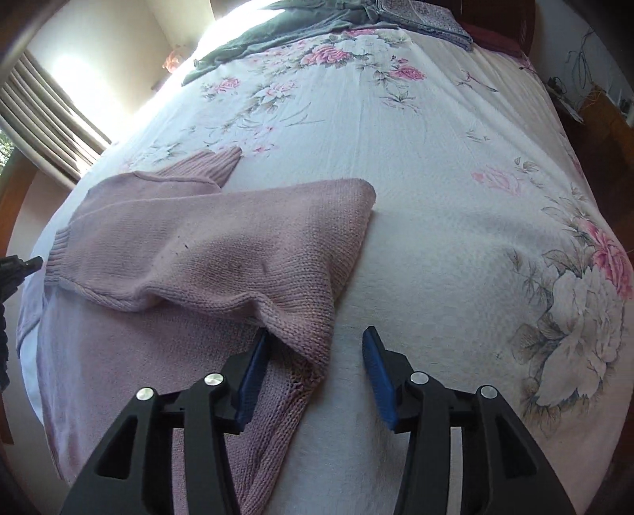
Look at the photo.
sensor-to-sweater at (222,246) distance: 14cm.
Distance (the sweater at (222,246), the point at (368,381)): 11cm.
depth separation the point at (248,470) to the point at (209,238): 6cm.
the point at (494,257) vs the point at (368,381) closest: The point at (368,381).
camera depth of the point at (331,189): 17cm.
the point at (412,244) z-depth: 14cm.
